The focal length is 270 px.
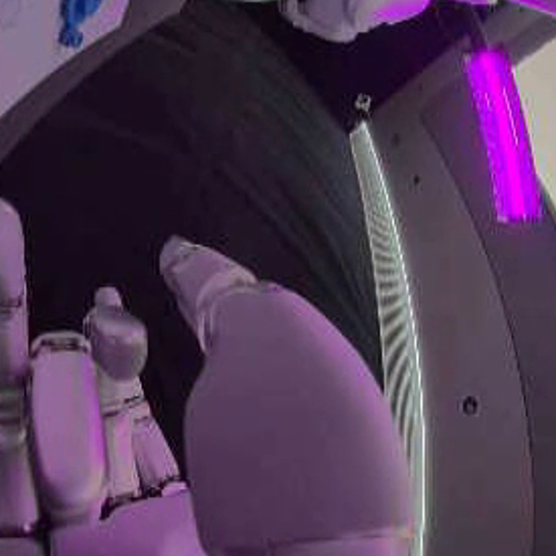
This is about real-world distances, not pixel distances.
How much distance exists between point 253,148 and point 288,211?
1.002 ft

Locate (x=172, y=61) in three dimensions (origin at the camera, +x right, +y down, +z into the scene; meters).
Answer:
(-0.447, -0.889, 1.162)

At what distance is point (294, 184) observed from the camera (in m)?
1.531

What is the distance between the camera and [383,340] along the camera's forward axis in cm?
173.4

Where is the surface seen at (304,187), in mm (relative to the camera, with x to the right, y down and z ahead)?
(166, -428, 1630)

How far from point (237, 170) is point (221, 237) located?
0.353m

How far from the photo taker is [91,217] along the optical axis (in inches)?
22.84

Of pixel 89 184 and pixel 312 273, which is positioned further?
pixel 312 273

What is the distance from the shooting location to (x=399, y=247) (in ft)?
7.113

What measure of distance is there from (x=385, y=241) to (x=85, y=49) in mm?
2274

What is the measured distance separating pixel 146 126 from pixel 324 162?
1533 mm

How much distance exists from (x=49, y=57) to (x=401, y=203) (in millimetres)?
2564

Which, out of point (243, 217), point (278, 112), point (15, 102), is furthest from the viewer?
point (278, 112)

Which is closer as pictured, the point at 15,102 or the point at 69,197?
the point at 15,102

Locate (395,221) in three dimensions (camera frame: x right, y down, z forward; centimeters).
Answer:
(102.5, -40.5, 234.5)

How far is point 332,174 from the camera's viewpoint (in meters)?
2.164

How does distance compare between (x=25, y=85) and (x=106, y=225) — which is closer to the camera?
(x=25, y=85)

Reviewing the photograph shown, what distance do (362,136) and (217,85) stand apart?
7.960ft

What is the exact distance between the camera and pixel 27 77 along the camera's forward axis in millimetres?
167

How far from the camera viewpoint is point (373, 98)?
3.250 m

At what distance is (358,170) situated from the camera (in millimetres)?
2938

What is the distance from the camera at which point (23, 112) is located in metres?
0.195

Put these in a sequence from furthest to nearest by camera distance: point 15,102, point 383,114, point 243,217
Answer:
point 383,114, point 243,217, point 15,102
